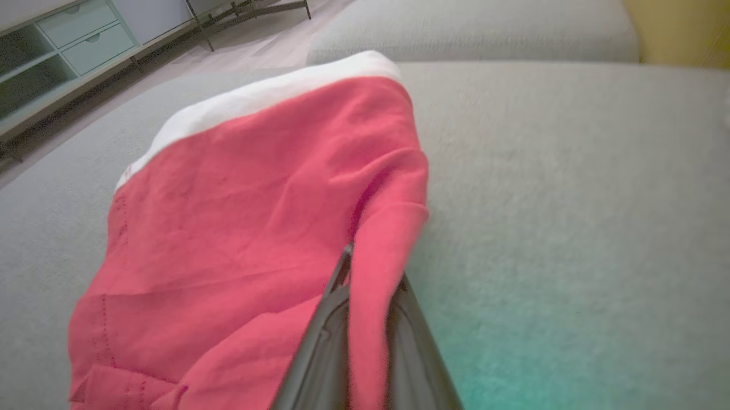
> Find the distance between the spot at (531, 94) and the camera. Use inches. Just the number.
8.3
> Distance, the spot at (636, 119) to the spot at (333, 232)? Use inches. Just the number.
8.2
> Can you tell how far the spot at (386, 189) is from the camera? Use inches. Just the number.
3.6
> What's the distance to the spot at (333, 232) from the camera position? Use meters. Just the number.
0.104
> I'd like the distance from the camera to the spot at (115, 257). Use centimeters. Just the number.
12.3
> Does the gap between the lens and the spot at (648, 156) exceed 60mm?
Yes.
